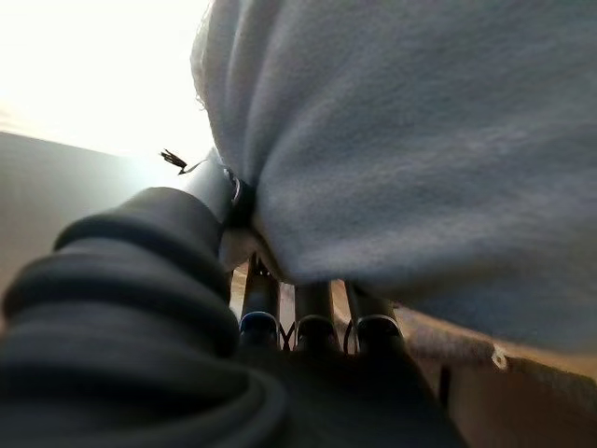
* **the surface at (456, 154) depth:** 6.2 cm.
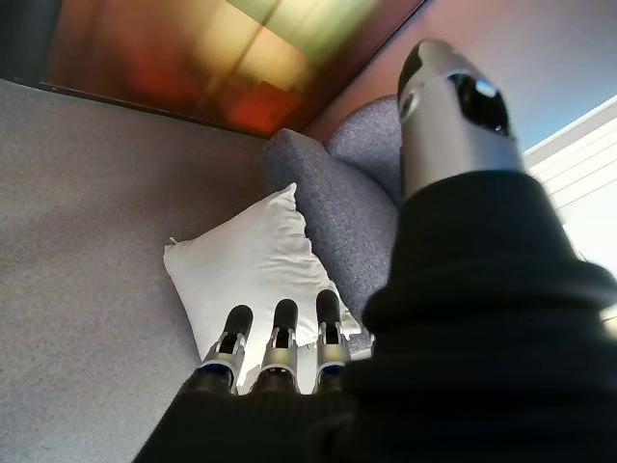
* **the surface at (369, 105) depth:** 87.2 cm.
